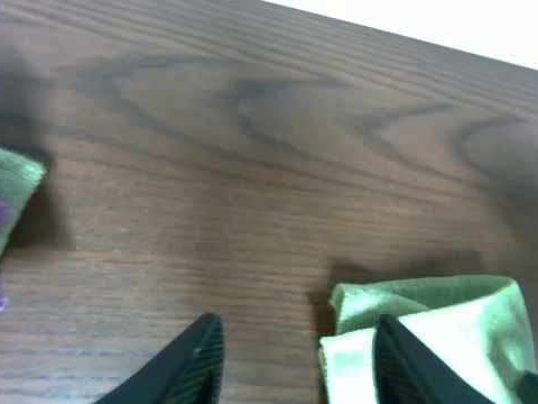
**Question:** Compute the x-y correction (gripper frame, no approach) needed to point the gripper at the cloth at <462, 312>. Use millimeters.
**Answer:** Right by 103 millimeters, down by 85 millimeters.

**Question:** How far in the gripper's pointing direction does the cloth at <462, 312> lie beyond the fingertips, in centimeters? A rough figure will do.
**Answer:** 10 centimeters.

